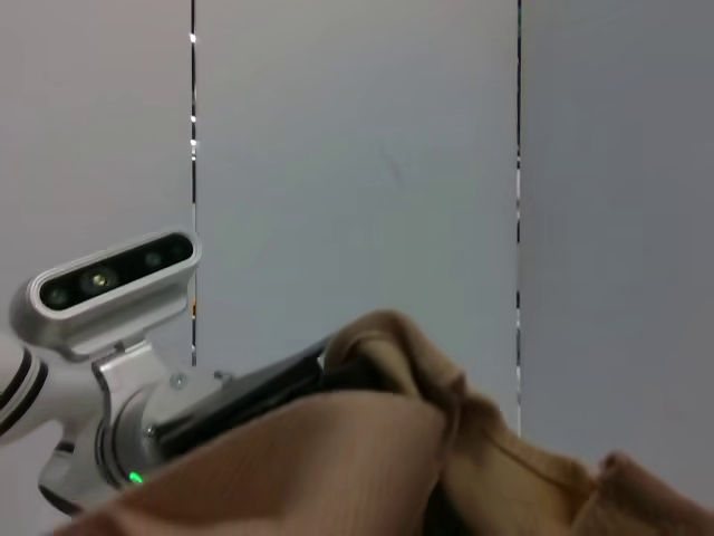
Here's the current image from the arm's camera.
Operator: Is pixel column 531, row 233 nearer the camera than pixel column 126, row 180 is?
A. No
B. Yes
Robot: A.
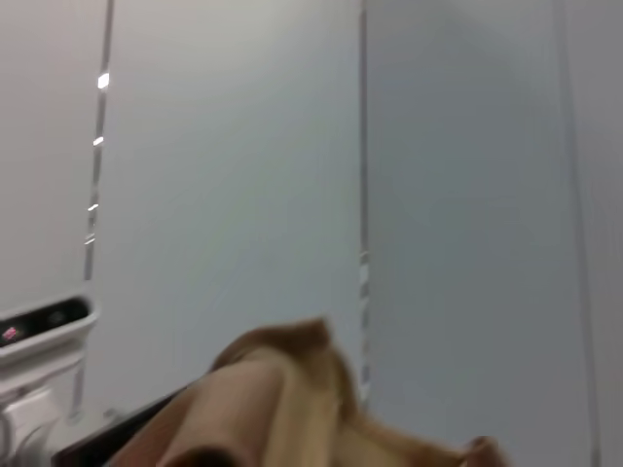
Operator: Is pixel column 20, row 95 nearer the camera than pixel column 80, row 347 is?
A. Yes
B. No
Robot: B.
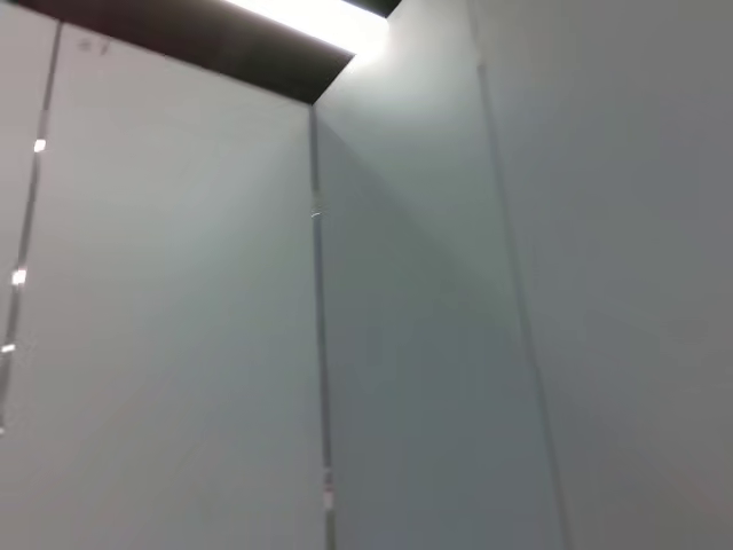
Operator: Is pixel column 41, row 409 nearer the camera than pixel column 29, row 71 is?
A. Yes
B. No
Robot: A.
